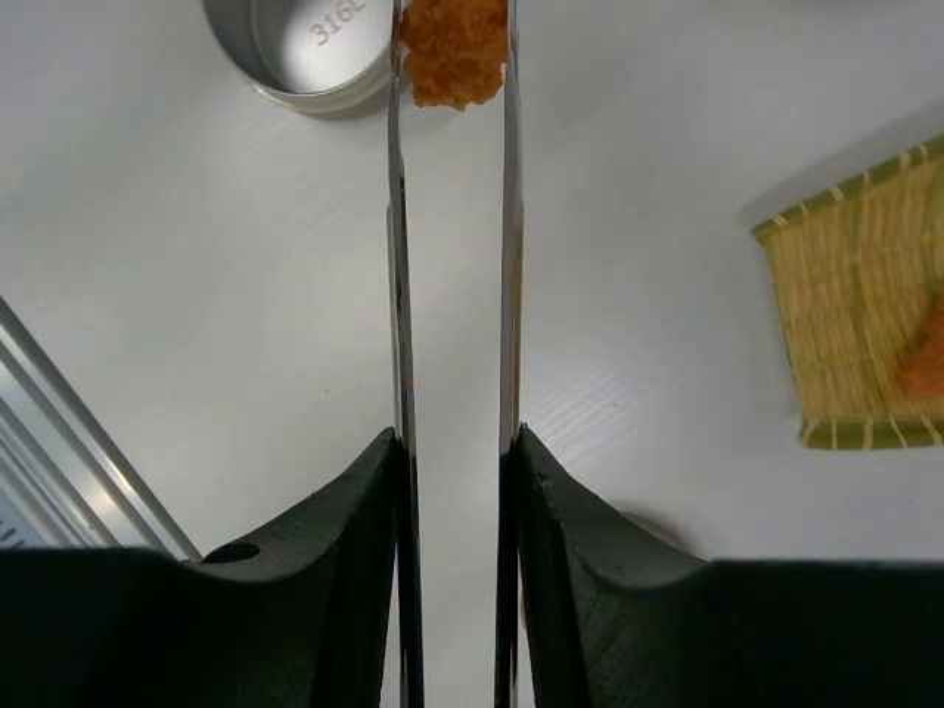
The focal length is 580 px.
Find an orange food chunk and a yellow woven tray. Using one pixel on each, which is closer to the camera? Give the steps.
Orange food chunk: pixel (453, 37), depth ≈ 18.2 cm
Yellow woven tray: pixel (857, 251), depth ≈ 30.1 cm
Depths: 18.2 < 30.1
Closer: orange food chunk
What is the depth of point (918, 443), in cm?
30.3
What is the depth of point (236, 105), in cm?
34.7
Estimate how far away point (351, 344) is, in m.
0.37
